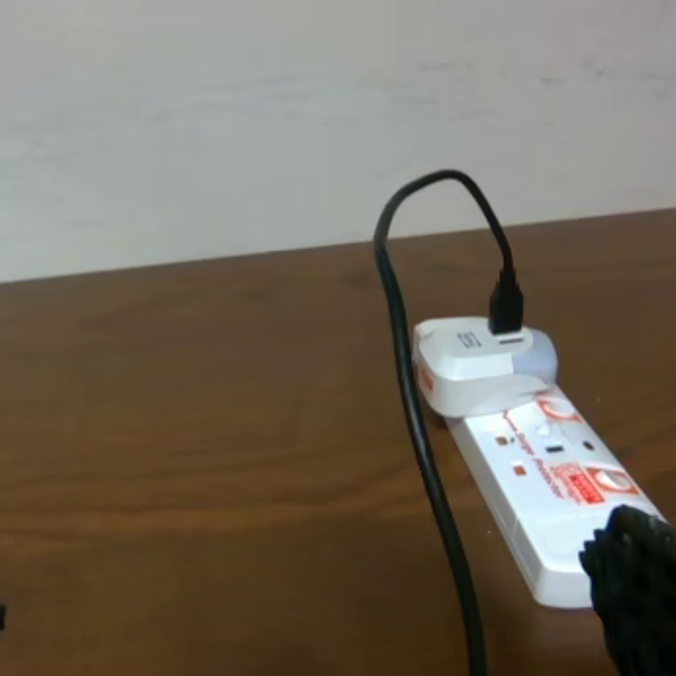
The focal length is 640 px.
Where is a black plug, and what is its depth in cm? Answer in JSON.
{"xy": [506, 294], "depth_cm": 33.2}
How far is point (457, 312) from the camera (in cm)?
48.7
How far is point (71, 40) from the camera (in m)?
0.516
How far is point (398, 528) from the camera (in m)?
0.312
